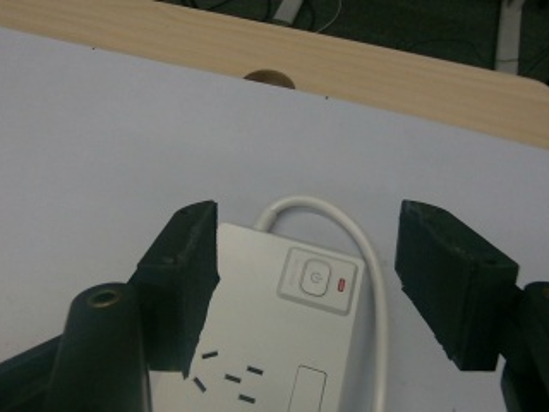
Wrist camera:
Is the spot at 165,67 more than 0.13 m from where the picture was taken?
Yes

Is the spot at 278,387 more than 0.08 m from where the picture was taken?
Yes

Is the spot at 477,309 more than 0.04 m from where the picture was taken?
Yes

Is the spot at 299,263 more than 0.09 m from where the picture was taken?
Yes

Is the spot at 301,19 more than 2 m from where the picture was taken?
No

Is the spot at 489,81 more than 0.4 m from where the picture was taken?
No

